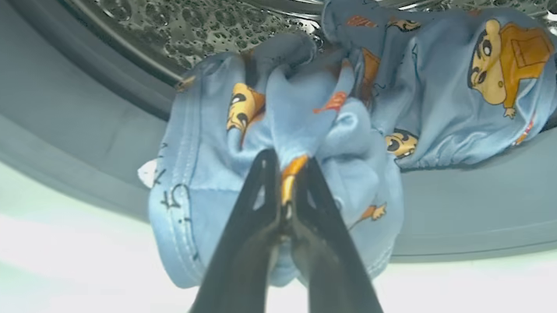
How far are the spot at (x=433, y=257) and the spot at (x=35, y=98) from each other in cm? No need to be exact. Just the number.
20

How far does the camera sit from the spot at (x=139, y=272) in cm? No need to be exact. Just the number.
26

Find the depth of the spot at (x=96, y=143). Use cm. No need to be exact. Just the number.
19

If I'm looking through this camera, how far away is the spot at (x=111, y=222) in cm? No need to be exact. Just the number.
22

